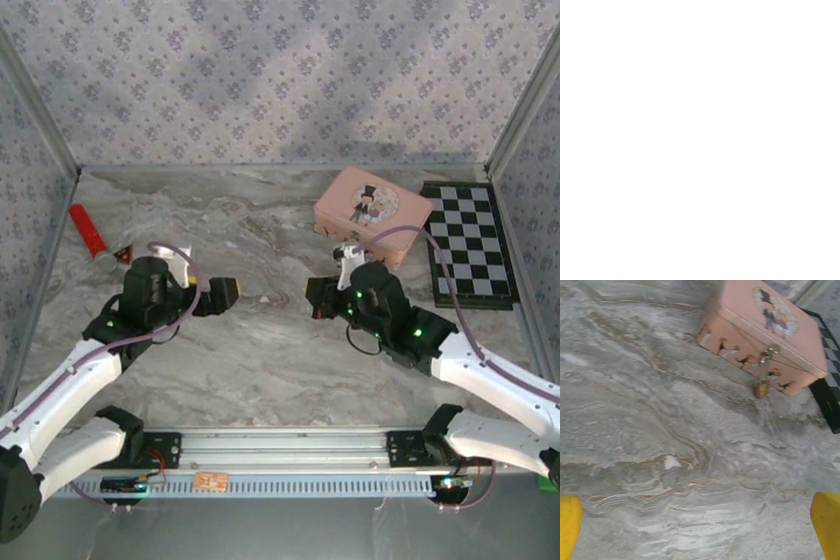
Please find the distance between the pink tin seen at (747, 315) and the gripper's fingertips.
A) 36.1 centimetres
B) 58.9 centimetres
A)
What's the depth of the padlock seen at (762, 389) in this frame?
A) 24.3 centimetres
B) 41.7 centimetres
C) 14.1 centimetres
B)
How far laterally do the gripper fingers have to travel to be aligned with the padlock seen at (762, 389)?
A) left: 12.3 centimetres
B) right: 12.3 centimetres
B)
